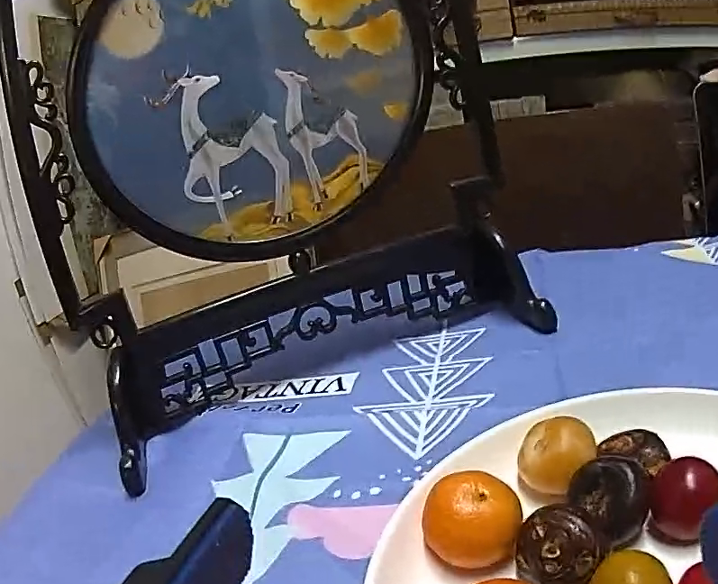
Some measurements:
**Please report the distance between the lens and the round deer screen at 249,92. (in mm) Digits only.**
422

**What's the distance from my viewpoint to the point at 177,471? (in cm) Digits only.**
39.6

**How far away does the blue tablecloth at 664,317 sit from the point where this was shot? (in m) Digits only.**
0.427

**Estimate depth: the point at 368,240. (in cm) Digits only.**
126.1

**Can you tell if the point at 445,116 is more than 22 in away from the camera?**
yes

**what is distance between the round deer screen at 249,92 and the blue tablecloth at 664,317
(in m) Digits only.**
0.397

